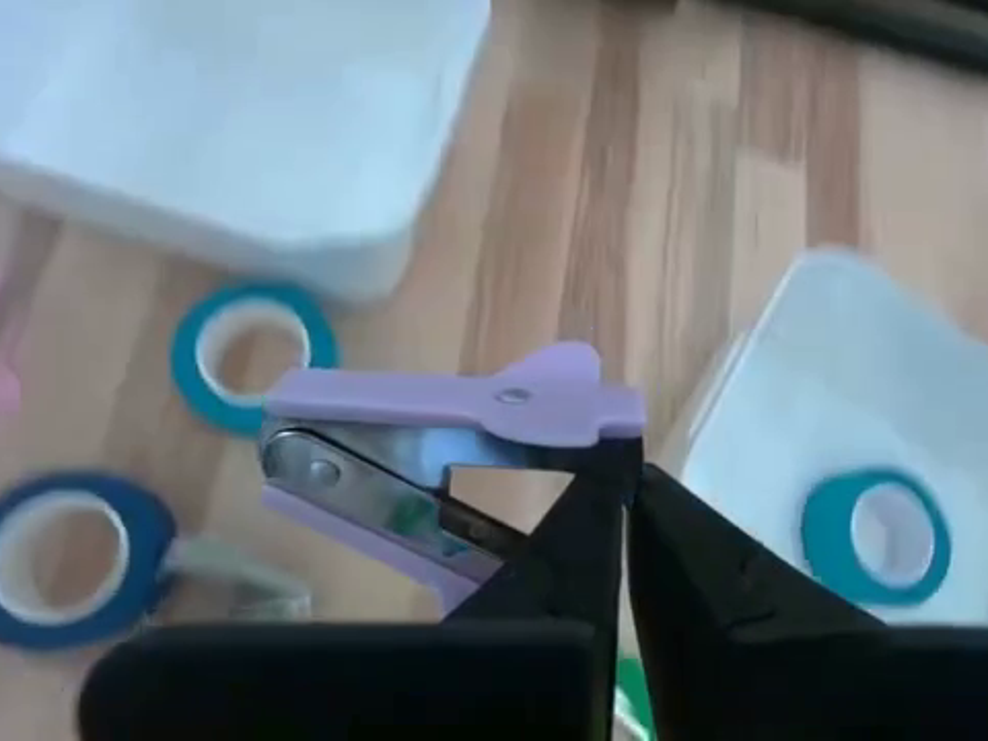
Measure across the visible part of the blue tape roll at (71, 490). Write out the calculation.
Physical size ≈ 6.1 cm
Opposite edges: (64, 472), (64, 647)
Size in the image = 647 - 472 = 175 px
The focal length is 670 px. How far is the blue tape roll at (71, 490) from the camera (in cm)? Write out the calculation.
Depth = focal length · physical size / size in the image = 670 · 6.1 / 175 = 23.4 cm
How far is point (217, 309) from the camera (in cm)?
27.1
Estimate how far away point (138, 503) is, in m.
0.246
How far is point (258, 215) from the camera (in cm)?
30.7
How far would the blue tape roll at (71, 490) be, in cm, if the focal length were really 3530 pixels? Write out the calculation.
Depth = focal length · physical size / size in the image = 3530 · 6.1 / 175 = 123.0 cm
